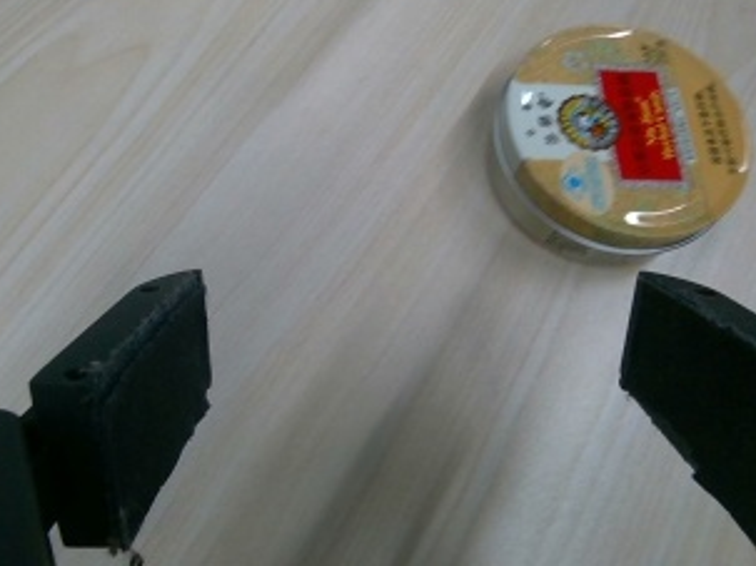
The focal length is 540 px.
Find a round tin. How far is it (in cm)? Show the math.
Pixel: (620, 170)
Opposite edges: (495, 140), (747, 140)
Apparent span = 747 - 495 = 252 px
Real span ~ 7.1 cm
Distance = focal length * real span / apparent span = 540 * 7.1 / 252 = 15.2 cm
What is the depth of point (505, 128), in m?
0.15
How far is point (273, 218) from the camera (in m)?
0.16
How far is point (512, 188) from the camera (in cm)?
15.3
